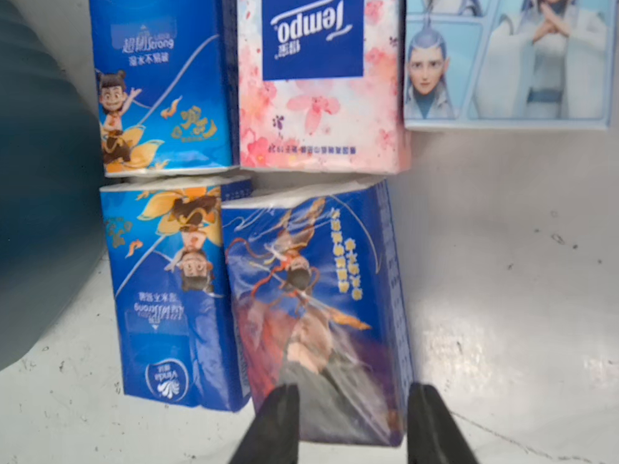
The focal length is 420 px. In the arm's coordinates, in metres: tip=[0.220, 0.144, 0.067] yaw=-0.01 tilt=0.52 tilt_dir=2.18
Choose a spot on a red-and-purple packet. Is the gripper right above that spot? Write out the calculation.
Red-and-purple packet: pixel (314, 302)
Where the gripper would land: (383, 353)
Offset right in the picture ≈ -0.022 m
Offset up in the picture ≈ 0.012 m
Picture right, in the arm's axes = (cos(yaw), sin(yaw)) = (cos(-0.01), sin(-0.01)) = (1.000, -0.010)
Picture up, in the arm's axes = (-sin(yaw), cos(yaw)) = (0.010, 1.000)
Move = offset right * picture right + offset up * picture up = -0.022 * (1.000, -0.010) + 0.012 * (0.010, 1.000) = (-0.022, 0.012) m
Target = tip + move = (0.220, 0.144) + (-0.022, 0.012) = (0.198, 0.156) m
Length of the move = sqrt((-0.022)^2 + 0.012^2) = 0.025 m
Lined up (within 0.02 m)? 0.025 >= 0.02, so no
